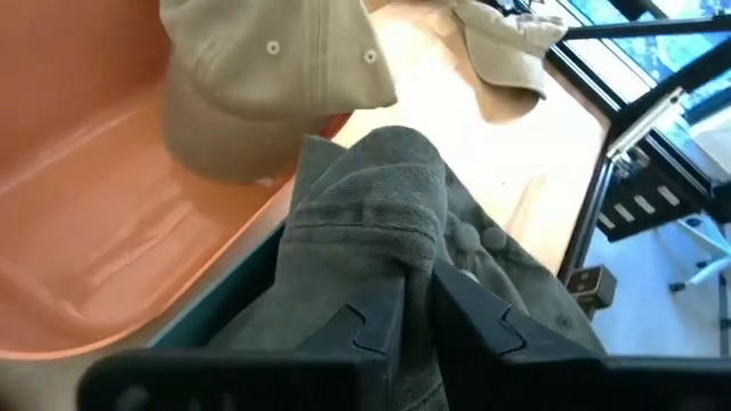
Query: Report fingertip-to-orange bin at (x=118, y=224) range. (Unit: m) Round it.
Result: 0.28 m
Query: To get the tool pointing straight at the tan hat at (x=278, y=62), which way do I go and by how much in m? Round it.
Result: 0.07 m to the left; 0.06 m up
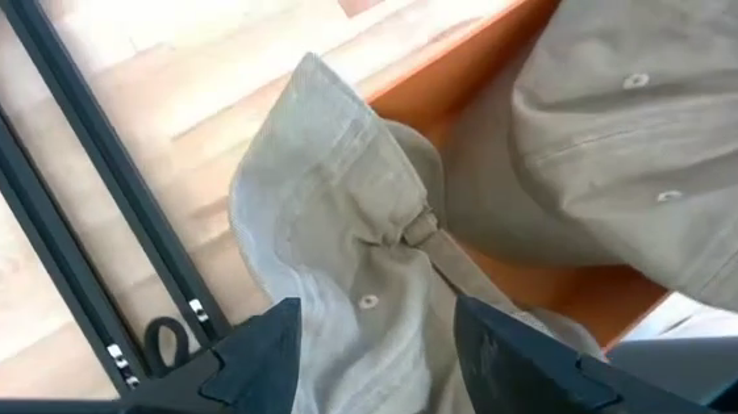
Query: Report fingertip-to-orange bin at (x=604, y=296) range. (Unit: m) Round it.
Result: 0.26 m
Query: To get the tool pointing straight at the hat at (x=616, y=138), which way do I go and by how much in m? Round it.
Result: 0.13 m to the right; 0.03 m up
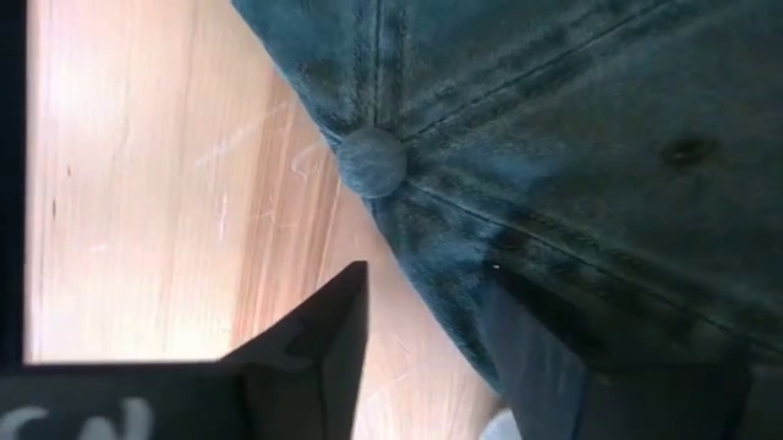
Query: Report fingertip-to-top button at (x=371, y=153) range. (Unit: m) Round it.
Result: 0.04 m
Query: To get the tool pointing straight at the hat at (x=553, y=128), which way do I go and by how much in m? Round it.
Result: 0.03 m to the right; 0.04 m up
